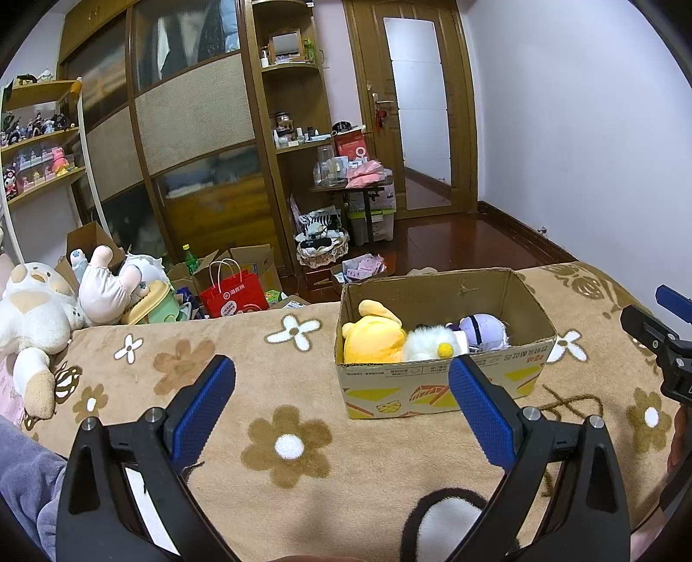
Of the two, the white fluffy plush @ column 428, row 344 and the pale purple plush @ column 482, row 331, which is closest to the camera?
white fluffy plush

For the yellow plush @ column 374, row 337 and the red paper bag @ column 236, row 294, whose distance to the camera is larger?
red paper bag

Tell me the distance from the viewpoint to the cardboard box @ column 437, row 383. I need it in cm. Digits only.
24.6

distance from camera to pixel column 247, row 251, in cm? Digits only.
125.0

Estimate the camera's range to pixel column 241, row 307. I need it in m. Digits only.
0.970

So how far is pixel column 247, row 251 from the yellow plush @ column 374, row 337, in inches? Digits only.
44.1

